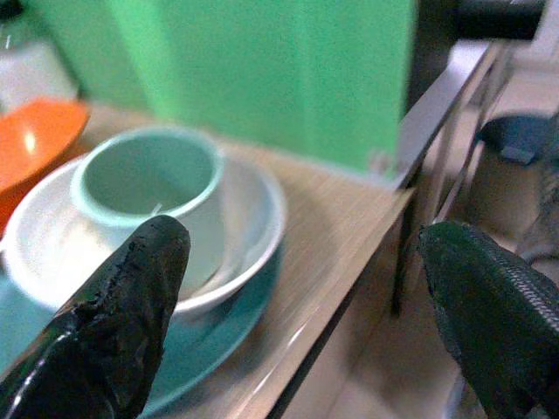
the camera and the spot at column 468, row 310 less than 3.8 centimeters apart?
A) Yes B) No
B) No
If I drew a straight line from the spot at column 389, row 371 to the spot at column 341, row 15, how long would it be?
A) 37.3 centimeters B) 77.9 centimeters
B) 77.9 centimeters
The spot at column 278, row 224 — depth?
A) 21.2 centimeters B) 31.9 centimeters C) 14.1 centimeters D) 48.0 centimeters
A) 21.2 centimeters
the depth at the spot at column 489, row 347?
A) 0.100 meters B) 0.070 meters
B) 0.070 meters
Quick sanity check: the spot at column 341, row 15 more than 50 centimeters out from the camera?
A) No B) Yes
A) No
